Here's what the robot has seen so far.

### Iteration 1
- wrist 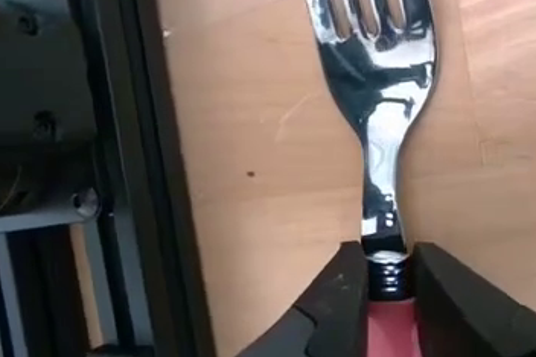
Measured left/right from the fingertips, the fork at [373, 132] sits 0.3 cm left.

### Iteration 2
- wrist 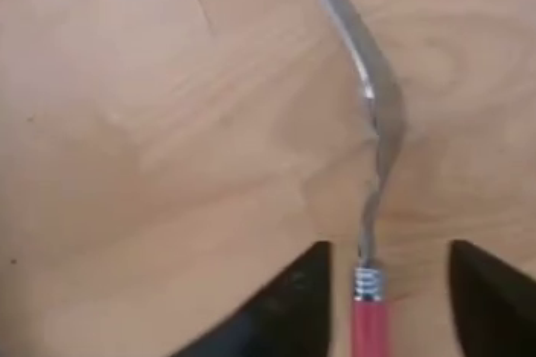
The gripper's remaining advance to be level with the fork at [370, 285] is 3.0 cm.
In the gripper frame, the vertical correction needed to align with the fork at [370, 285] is 2.3 cm down.
